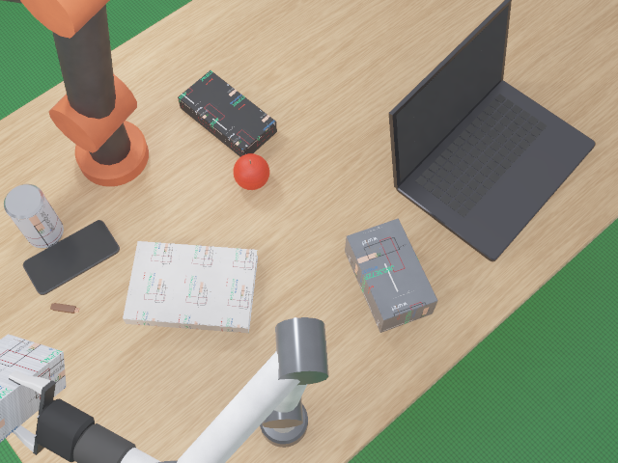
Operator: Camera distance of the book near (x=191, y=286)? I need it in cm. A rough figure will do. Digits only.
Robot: 130
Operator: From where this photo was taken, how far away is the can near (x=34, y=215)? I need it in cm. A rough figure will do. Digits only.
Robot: 126
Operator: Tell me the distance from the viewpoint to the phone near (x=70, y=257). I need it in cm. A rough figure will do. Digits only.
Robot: 135
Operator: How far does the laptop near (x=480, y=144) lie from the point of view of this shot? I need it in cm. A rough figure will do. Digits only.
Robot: 145
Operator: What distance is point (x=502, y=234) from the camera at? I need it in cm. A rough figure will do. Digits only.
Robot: 136
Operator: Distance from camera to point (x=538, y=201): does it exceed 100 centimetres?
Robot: yes
